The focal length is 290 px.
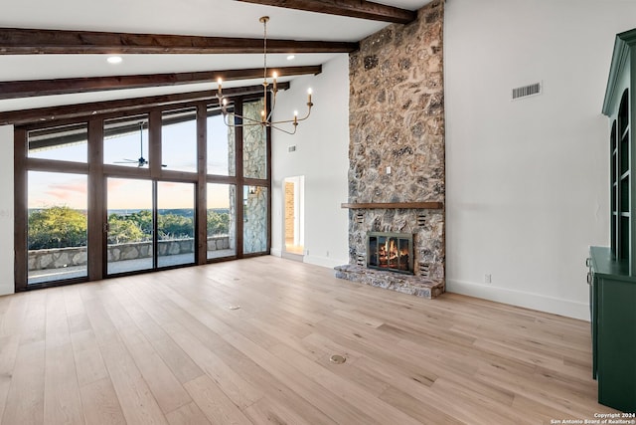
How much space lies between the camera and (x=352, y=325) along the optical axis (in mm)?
3326

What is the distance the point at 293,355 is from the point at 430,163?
3641mm

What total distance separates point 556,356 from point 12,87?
6.50 m

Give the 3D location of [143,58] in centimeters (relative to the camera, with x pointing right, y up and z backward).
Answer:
(-239, 211, -392)

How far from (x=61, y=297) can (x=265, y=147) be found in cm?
549

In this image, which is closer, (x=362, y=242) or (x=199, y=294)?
(x=199, y=294)

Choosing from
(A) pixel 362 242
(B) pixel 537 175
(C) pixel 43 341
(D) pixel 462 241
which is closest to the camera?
(C) pixel 43 341

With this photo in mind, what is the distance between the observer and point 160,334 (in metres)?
3.10

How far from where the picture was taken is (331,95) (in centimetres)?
652

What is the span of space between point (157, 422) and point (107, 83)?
4.44 metres

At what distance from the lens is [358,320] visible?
3.47 meters

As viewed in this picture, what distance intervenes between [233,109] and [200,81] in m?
2.51

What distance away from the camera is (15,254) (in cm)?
474

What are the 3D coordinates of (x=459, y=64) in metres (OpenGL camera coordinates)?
(2.19, 2.29, -4.43)

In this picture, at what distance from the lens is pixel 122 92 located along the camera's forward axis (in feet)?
16.0

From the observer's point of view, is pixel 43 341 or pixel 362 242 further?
pixel 362 242

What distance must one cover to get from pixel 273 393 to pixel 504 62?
4.90m

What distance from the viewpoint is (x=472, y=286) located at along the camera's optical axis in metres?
4.34

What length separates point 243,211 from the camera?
775 centimetres

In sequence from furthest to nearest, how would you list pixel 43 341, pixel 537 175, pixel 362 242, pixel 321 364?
1. pixel 362 242
2. pixel 537 175
3. pixel 43 341
4. pixel 321 364

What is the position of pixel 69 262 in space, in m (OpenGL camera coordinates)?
(-4.60, -0.92, -5.28)

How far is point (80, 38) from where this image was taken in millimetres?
3039
